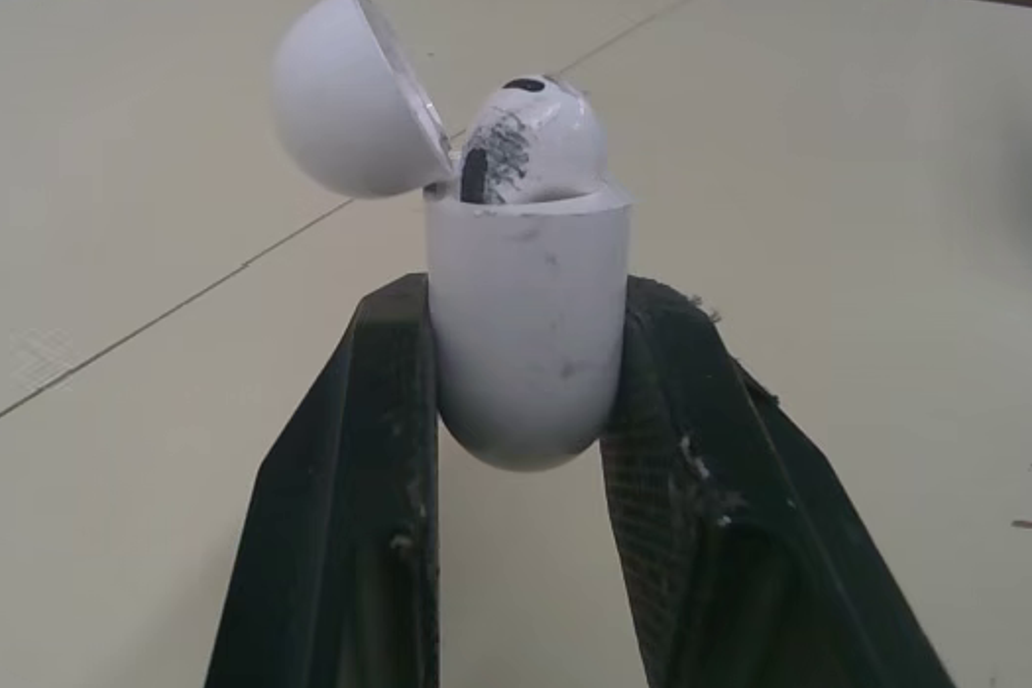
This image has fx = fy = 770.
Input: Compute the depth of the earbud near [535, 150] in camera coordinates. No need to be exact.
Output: Around 3 inches.
